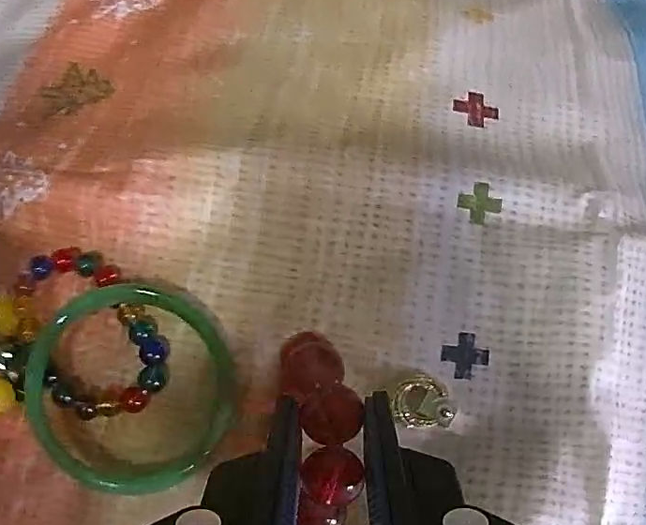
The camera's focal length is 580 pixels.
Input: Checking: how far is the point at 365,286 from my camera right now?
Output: 20.5 centimetres.
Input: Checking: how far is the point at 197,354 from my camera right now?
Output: 19.8 centimetres.
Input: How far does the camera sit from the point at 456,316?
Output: 19.8 centimetres.
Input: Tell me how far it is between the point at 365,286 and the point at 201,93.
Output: 11.7 centimetres.
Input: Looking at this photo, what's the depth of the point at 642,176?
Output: 22.3 centimetres.
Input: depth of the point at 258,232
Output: 21.6 centimetres.
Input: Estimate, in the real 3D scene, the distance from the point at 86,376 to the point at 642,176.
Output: 24.1 centimetres.
